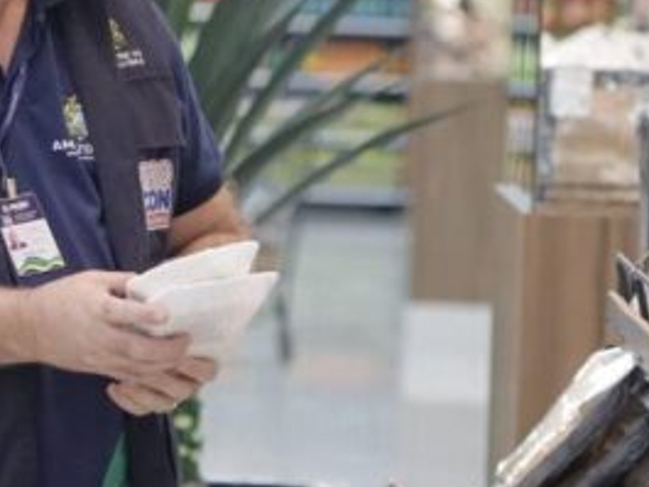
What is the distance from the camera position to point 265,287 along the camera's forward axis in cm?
261

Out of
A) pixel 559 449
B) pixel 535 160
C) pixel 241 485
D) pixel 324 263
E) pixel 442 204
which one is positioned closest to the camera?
pixel 559 449

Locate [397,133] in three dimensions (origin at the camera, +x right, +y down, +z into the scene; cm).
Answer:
(12, -19, 460)

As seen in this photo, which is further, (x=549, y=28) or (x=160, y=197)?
(x=549, y=28)

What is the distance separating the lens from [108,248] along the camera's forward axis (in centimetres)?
285

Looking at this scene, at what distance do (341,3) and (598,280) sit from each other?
4.29 feet

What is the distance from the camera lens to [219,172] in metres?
3.15

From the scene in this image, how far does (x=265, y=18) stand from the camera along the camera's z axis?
4.74 meters

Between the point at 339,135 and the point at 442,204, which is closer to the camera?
the point at 442,204

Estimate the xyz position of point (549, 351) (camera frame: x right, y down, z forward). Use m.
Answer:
(0.48, 0.23, 5.78)

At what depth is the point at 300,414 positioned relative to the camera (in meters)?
10.6

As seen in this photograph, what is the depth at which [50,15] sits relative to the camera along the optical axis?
2918 mm

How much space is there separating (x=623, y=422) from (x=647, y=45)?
3.77m

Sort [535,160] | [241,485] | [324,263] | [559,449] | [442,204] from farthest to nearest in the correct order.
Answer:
[324,263] > [442,204] > [535,160] > [241,485] > [559,449]

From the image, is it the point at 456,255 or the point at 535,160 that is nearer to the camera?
the point at 535,160

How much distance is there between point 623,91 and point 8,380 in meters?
3.43

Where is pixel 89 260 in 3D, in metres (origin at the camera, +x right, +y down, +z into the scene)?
(-0.24, 0.02, 2.83)

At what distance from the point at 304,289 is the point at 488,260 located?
2.30 meters

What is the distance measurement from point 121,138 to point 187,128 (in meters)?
0.22

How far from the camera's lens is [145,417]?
287 centimetres

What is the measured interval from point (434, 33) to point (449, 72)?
1.86 metres

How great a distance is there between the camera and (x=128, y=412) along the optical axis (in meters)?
2.82

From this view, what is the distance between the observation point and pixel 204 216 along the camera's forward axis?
10.2 feet
